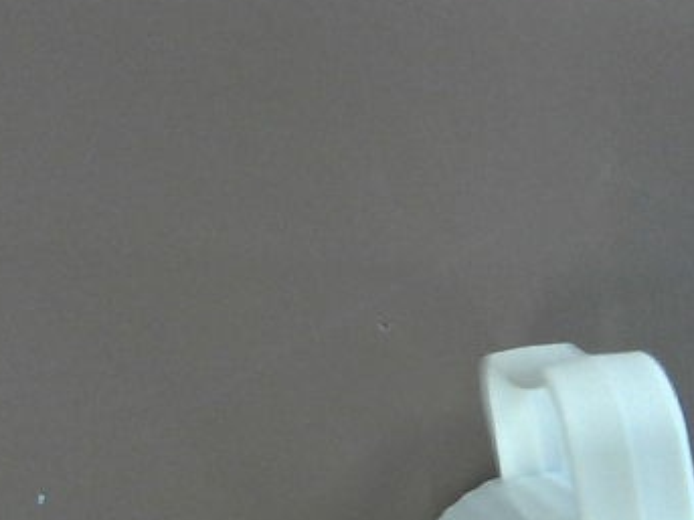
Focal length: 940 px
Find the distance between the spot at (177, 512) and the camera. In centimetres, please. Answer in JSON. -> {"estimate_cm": 22.9}
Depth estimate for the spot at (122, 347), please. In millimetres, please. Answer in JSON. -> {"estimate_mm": 231}
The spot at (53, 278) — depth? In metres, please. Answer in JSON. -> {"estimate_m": 0.231}
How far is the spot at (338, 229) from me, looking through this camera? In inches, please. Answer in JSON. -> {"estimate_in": 9.2}
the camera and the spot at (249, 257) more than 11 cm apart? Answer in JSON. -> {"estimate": true}
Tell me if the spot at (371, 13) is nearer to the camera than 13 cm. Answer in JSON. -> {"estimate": false}
